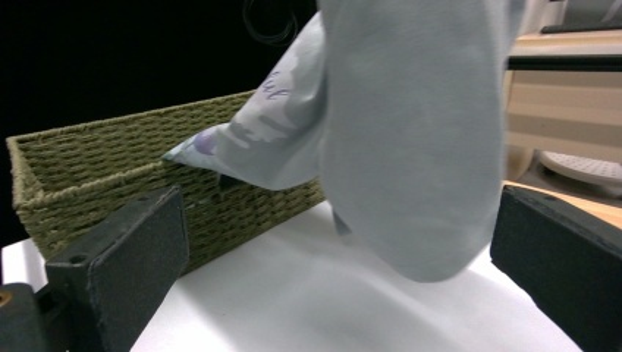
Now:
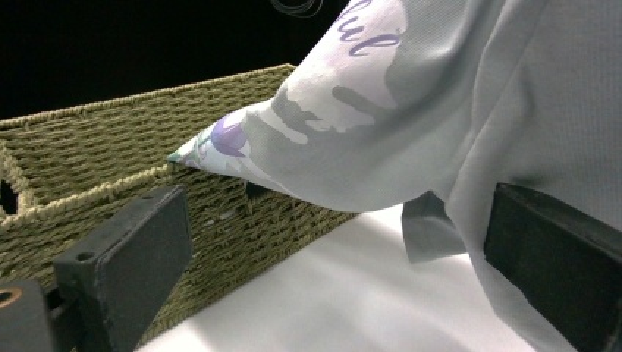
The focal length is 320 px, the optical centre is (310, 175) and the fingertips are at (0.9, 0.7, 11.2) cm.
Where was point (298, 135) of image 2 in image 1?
[243, 143]
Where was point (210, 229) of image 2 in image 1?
[191, 211]
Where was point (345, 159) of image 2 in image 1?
[271, 157]
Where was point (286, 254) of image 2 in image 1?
[252, 235]
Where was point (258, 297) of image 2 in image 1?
[228, 265]
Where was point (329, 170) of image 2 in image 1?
[262, 164]
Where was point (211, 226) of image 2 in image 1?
[193, 209]
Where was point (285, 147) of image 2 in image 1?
[236, 150]
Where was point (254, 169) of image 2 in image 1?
[220, 163]
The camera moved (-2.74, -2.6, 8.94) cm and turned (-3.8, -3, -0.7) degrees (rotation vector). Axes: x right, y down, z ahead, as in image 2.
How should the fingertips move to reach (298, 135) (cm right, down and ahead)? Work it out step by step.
In image 1: (243, 143)
Lens distortion: small
Without the rotation = (243, 143) rotated by (3.8, 3, 0.7) degrees = (260, 121)
Shift in x = 260 - 298 = -38 px
Pixels from centre = 260 - 310 = -50 px
Depth = (focal length × move right - pixels from centre × move ahead) / shift = (320 × (-2.74) - (-50) × 8.94) / (-38) = (-876.8 - (-447)) / (-38) = -429.8 / (-38) = 11.3 cm
Right of the camera = (x - centre x) × depth / focal length = (298 - 310) × 11.3 / 320 = -0.4 cm
Down from the camera = (y - centre y) × depth / focal length = (135 - 175) × 11.3 / 320 = -1.4 cm
Offset = (right, down, depth) - fingertips = (-0.4, -1.4, 11.3) - (0.9, 0.7, 11.2) = (-1.3, -2.1, 0.1) cm
If I closed now, would that point be between the fingertips? no
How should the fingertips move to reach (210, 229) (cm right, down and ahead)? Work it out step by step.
In image 1: (191, 211)
Lens distortion: small
Without the rotation = (191, 211) rotated by (3.8, 3, 0.7) degrees = (210, 188)
Shift in y = 188 - 229 = -41 px
Pixels from centre = 188 - 175 = 13 px
Depth = (focal length × move down - pixels from centre × move ahead) / shift = (320 × (-2.6) - 13 × 8.94) / (-41) = (-832 - 116.22) / (-41) = -948.22 / (-41) = 23.1 cm
Right of the camera = (x - centre x) × depth / focal length = (210 - 310) × 23.1 / 320 = -7.2 cm
Down from the camera = (y - centre y) × depth / focal length = (229 - 175) × 23.1 / 320 = 3.9 cm
Offset = (right, down, depth) - fingertips = (-7.2, 3.9, 23.1) - (0.9, 0.7, 11.2) = (-8.1, 3.2, 11.9) cm
If I closed now, would that point be between the fingertips? no
